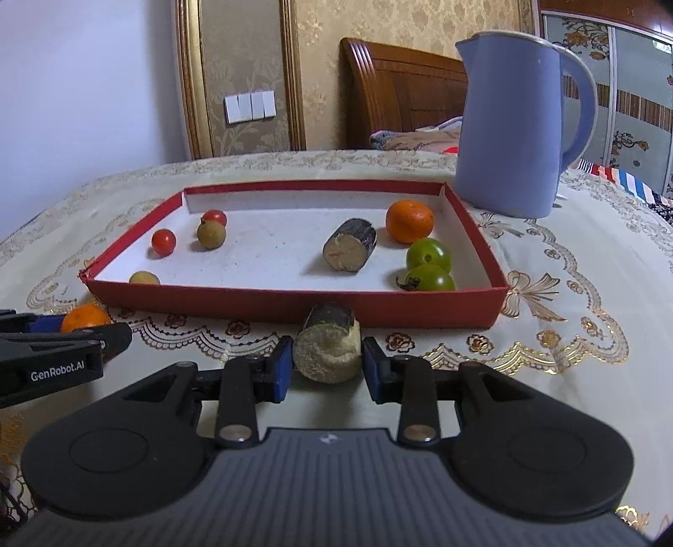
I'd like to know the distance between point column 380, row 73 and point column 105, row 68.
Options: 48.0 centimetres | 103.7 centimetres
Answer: 103.7 centimetres
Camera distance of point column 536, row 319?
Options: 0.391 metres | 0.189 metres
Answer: 0.189 metres
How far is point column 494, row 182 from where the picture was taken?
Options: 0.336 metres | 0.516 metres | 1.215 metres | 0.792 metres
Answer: 0.336 metres
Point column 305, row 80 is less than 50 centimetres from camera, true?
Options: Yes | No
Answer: No
